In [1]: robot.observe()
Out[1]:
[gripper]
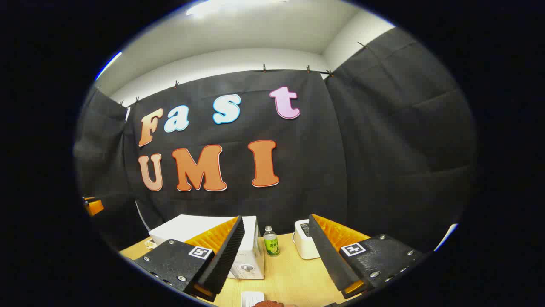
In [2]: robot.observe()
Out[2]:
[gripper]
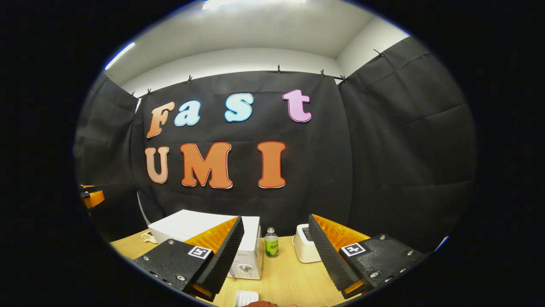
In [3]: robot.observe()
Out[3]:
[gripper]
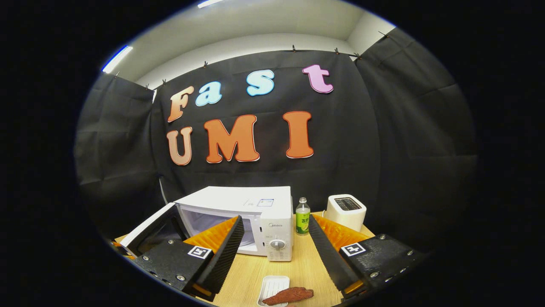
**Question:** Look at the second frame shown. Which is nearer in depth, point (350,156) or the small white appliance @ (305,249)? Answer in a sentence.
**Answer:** That would be the small white appliance @ (305,249).

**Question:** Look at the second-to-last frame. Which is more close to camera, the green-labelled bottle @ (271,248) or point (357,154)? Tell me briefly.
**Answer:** Going with the green-labelled bottle @ (271,248).

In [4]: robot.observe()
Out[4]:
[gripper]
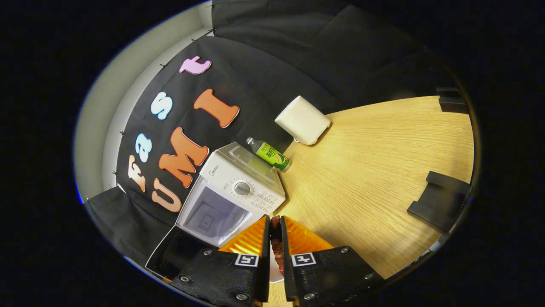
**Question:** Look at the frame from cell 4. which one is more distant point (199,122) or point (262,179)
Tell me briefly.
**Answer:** Point (199,122), by depth.

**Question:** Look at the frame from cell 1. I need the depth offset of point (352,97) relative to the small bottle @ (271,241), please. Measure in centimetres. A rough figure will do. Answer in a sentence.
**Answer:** Point (352,97) is 30 cm farther back.

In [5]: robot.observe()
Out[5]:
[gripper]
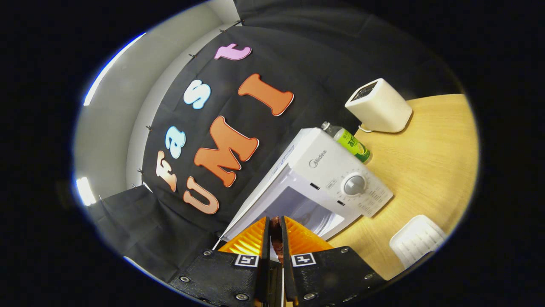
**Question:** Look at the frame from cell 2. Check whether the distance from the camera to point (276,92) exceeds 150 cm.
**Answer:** no

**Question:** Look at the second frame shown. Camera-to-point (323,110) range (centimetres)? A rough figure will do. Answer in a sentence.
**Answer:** I'd say 87 cm.

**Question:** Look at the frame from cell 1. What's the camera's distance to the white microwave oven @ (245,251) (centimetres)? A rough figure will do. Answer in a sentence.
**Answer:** It's 28 cm away.

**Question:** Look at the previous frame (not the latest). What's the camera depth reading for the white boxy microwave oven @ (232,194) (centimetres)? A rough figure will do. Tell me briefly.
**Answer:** About 31 cm.

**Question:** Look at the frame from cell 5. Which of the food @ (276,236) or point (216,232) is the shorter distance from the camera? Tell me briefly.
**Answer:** The food @ (276,236).

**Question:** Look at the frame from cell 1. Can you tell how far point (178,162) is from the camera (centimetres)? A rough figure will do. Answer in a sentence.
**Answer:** It's roughly 72 cm from the lens.

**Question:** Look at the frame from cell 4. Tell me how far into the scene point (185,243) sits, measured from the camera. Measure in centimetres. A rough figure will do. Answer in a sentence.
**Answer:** It's 32 cm away.

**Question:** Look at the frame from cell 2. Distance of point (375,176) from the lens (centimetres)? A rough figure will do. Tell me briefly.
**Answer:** About 65 cm.

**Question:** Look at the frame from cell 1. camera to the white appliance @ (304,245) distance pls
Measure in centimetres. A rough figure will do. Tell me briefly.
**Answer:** Estimated at 42 cm.

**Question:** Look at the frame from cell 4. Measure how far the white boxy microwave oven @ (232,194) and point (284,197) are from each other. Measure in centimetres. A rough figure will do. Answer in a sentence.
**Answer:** The distance is about 13 cm.

